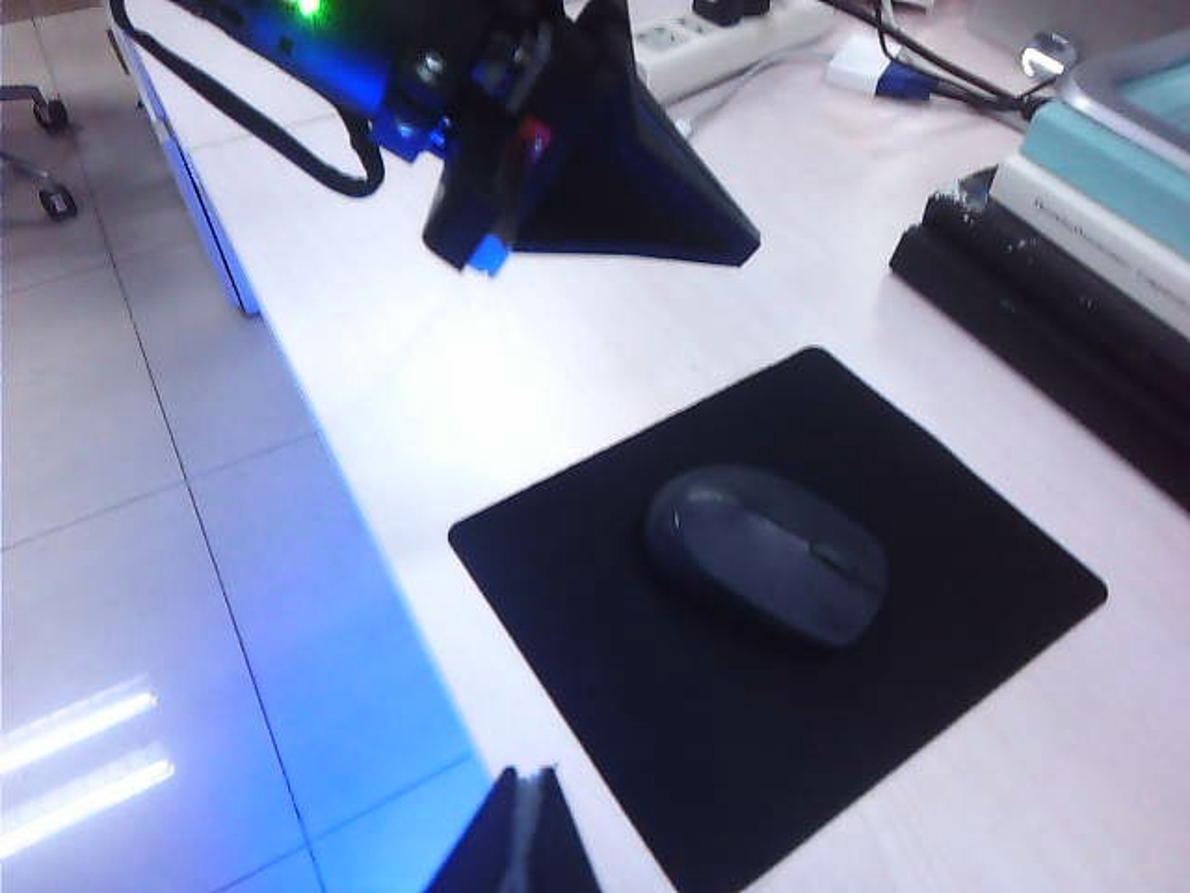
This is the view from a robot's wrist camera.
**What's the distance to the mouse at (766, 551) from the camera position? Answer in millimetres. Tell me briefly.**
Measured from the camera, the mouse at (766, 551) is 326mm away.

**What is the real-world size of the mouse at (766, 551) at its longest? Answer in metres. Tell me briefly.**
The actual length of the mouse at (766, 551) is close to 0.096m.

